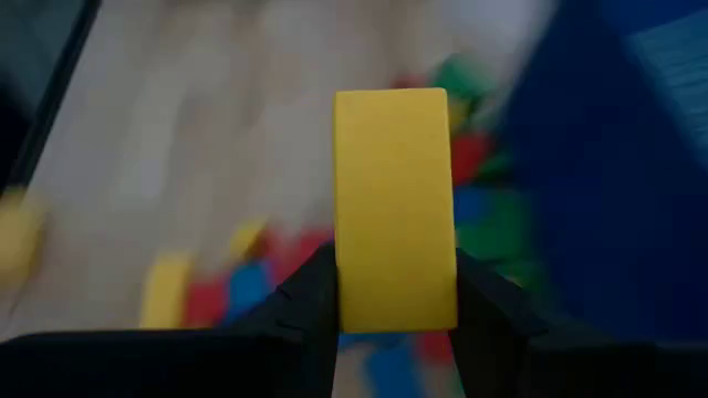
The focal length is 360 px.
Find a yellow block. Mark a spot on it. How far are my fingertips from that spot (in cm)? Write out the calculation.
Where the fingertips would meet: pixel (391, 262), depth ≈ 10.9 cm
Yellow block: pixel (394, 230), depth ≈ 8.8 cm
Ahead = object depth − fingertip depth = 8.8 − 10.9 = -2.1 cm
Right of the fingertips ≈ -0.1 cm
Down from the fingertips ≈ -1.1 cm
Total distance = √(ahead² + right² + down²) = √((-2.1)² + (-0.1)² + (-1.1)²) = 2.4 cm
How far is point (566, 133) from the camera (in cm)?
24.5
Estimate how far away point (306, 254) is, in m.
0.276
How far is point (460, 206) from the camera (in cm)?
30.1
